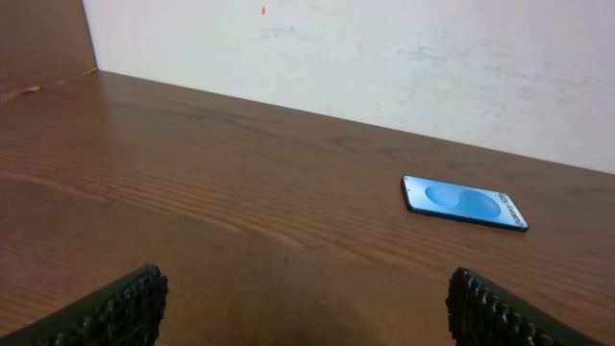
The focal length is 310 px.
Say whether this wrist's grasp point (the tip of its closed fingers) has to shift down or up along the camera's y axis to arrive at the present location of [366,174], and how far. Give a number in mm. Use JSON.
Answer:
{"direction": "up", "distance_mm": 32}

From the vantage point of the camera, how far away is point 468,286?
84mm

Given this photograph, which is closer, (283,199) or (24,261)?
(24,261)

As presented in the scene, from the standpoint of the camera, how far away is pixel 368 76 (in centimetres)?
55.4

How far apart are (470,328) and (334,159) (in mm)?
392

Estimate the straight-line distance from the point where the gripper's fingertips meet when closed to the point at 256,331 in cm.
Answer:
17.4

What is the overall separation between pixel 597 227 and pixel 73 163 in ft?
2.234

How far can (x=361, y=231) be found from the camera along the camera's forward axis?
35.0 centimetres

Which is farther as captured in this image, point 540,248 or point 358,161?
point 358,161

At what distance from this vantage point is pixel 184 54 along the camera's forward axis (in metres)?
0.585

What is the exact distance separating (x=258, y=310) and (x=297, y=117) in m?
0.386

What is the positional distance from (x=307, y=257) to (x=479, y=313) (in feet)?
0.781

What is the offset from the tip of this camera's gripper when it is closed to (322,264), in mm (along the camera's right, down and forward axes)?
(13, 55, 208)

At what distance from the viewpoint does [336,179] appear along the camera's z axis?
1.399ft

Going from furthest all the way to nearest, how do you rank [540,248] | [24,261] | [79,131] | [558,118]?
1. [558,118]
2. [79,131]
3. [540,248]
4. [24,261]

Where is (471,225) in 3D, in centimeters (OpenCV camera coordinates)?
(20.0, 6.4, 38.5)

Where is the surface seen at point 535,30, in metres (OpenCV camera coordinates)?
(0.350, -0.222, 0.479)

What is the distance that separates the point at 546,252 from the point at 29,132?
26.41 inches

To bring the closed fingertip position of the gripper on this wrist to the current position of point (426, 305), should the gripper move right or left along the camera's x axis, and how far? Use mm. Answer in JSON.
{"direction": "right", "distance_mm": 106}

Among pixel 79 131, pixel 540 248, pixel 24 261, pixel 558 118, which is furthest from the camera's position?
pixel 558 118

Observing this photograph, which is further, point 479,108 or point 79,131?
point 479,108

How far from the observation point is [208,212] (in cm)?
33.8

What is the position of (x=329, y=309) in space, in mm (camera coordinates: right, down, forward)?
(16, 116, 264)

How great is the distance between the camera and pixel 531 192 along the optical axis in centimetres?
47.0

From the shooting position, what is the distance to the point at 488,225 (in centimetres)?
38.5

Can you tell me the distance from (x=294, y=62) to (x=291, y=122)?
4.29 inches

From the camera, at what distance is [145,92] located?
57.0cm
